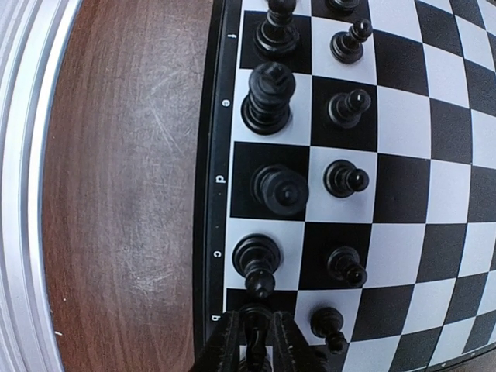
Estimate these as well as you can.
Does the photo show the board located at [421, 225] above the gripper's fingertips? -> yes
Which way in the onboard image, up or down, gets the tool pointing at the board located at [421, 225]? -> up
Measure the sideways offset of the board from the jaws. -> right 0.081 m
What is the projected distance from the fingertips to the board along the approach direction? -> about 0.030 m
